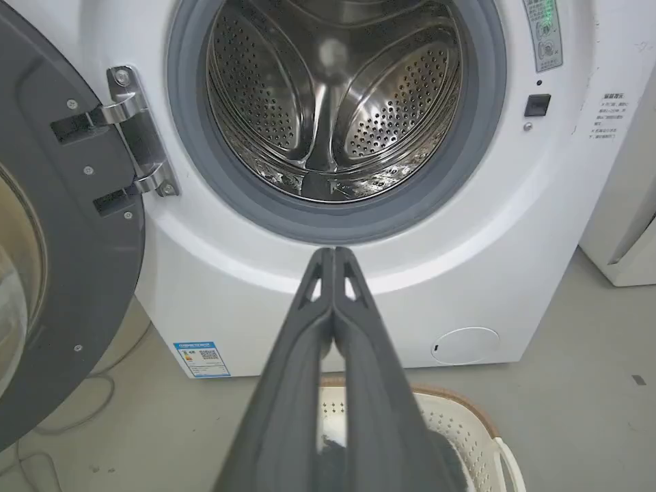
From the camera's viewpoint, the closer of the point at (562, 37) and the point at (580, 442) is the point at (562, 37).
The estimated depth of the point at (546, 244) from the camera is 42cm.
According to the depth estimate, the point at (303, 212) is 48cm from the camera.
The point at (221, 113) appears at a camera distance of 40cm.
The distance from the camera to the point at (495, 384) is 60cm.
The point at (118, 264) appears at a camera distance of 36cm.
